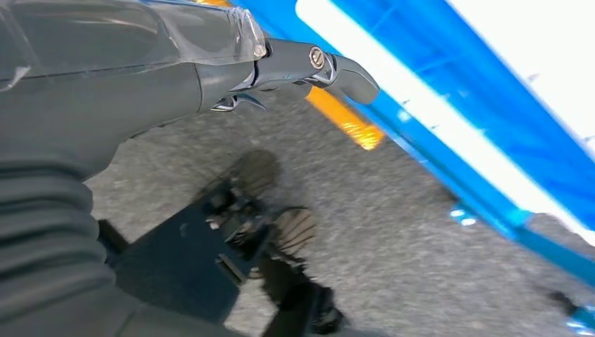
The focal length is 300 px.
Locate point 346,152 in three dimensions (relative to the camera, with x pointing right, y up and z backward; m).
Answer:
(0.112, 0.033, -0.704)

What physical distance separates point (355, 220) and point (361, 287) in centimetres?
17.0

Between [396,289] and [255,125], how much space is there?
0.522 m

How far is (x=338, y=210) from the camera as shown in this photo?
0.718 m

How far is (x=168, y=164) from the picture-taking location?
683mm

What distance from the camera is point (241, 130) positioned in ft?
2.258

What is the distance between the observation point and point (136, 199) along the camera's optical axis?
687 mm

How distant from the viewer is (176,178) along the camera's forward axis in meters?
0.687

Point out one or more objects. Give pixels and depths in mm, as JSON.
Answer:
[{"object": "floor", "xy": [393, 232], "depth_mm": 729}]

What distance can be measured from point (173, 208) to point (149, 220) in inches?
2.49

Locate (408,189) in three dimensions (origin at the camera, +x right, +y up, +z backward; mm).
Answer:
(262, -57, -720)

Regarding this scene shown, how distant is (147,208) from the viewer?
27.21 inches

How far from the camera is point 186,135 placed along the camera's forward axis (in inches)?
26.68

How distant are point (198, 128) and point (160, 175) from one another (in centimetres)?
13.9

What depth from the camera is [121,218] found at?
68.9cm
